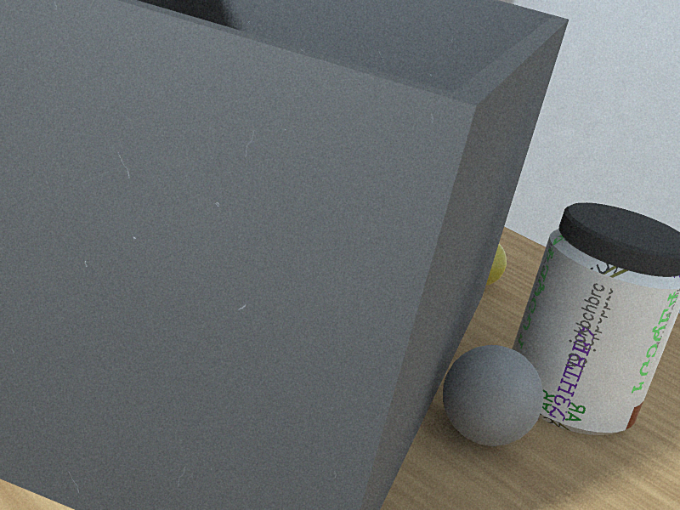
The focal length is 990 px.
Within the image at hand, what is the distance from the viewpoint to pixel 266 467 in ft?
1.302

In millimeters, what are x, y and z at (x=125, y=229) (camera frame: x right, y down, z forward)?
(-83, -10, 384)

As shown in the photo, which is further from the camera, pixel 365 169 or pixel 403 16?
pixel 403 16

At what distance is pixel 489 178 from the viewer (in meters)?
0.474

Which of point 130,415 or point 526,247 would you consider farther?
point 526,247

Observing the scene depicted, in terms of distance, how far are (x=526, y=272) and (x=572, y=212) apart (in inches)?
10.25

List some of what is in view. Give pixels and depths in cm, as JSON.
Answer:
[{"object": "ball", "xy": [492, 395], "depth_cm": 53.4}, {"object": "jar", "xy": [601, 315], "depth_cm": 57.2}]

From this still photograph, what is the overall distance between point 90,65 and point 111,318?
0.331ft

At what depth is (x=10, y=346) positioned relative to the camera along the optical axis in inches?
16.41

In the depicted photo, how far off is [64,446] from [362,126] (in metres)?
0.197

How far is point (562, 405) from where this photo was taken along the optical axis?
595mm

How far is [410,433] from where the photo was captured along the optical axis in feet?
1.679

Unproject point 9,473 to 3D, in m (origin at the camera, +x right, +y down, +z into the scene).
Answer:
(-0.146, 0.097, 0.438)

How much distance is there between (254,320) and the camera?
14.91 inches

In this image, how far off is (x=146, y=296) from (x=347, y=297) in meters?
0.083

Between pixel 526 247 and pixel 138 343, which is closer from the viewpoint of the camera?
pixel 138 343

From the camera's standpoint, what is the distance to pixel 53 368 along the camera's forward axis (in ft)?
1.357

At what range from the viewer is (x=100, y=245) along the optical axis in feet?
1.276
